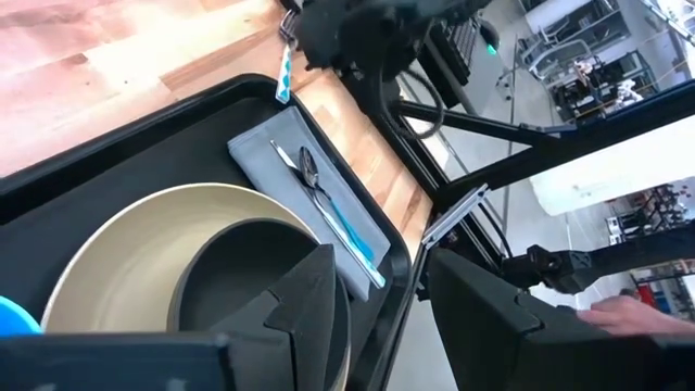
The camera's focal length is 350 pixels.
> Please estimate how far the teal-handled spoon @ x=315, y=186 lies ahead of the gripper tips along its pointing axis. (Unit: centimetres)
33.4 cm
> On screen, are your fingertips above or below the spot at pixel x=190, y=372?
above
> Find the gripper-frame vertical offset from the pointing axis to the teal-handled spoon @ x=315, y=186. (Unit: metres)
down by 0.082 m
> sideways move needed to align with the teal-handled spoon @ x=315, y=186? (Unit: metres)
left by 0.056 m
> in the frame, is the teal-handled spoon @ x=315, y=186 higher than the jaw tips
yes
